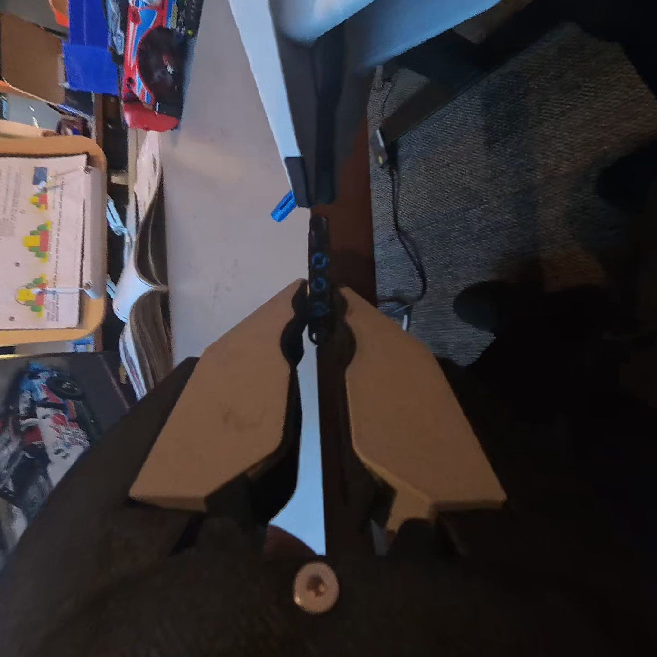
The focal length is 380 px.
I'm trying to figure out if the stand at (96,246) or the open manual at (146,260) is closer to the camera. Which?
the open manual
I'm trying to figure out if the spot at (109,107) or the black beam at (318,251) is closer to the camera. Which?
the black beam at (318,251)
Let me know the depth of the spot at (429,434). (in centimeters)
7.7cm
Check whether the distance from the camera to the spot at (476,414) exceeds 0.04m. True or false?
true
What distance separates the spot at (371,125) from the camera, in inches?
45.4in
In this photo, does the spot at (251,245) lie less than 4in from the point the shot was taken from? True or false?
false
